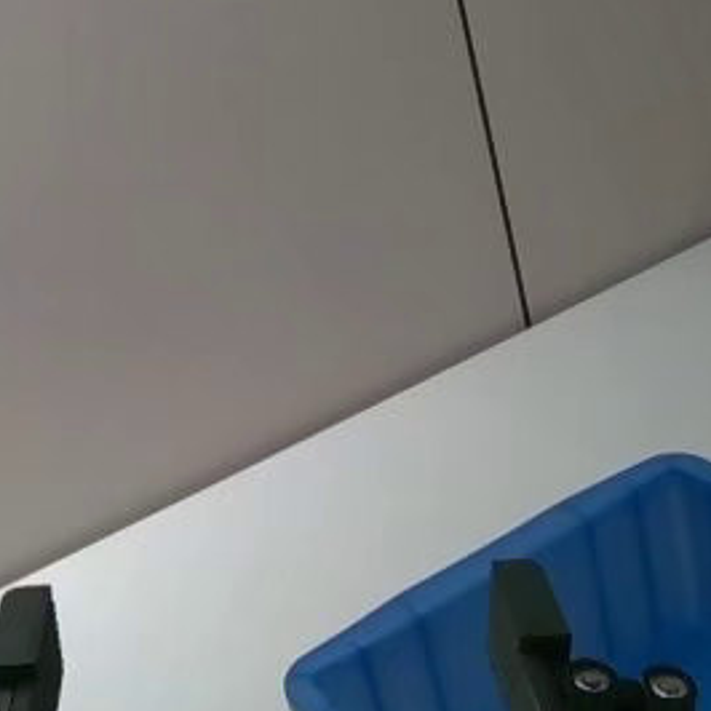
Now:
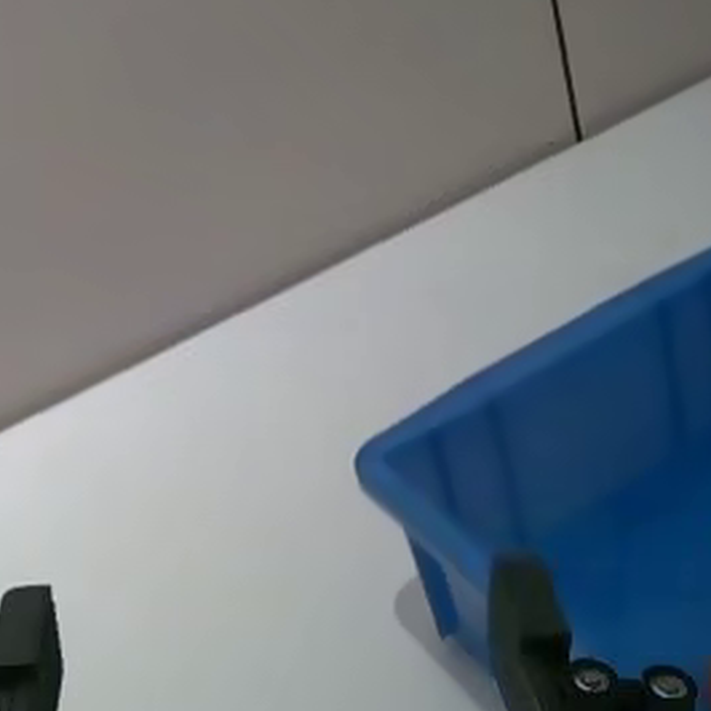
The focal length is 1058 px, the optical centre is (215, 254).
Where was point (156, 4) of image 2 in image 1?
[116, 197]
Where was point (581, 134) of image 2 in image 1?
[529, 320]
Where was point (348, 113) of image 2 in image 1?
[302, 300]
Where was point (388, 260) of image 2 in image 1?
[340, 445]
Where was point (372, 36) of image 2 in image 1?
[326, 227]
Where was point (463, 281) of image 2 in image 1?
[411, 472]
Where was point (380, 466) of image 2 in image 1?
[309, 687]
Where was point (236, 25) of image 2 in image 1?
[194, 217]
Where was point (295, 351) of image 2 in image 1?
[244, 540]
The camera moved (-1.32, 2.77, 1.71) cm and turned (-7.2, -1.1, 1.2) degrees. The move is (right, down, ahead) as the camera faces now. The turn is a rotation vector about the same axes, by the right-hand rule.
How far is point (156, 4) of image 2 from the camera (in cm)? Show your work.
In image 1: (116, 197)
Lens distortion: small
Corrected for the turn = (116, 197) rotated by (7.2, 1.1, -1.2) degrees = (133, 64)
Disparity in y = 64 - 4 = 60 px
Pixels from centre = 64 - 254 = -190 px
Depth = (focal length * move down - pixels from centre * move ahead) / disparity = (1058 * 2.77 - (-190) * 1.71) / 60 = (2930.66 - (-324.9)) / 60 = 3255.56 / 60 = 54.3 cm
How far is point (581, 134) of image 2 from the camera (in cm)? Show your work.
In image 1: (529, 320)
Lens distortion: small
Corrected for the turn = (529, 320) rotated by (7.2, 1.1, -1.2) degrees = (551, 180)
Disparity in y = 180 - 134 = 46 px
Pixels from centre = 180 - 254 = -74 px
Depth = (focal length * move down - pixels from centre * move ahead) / disparity = (1058 * 2.77 - (-74) * 1.71) / 46 = (2930.66 - (-126.54)) / 46 = 3057.2 / 46 = 66.5 cm
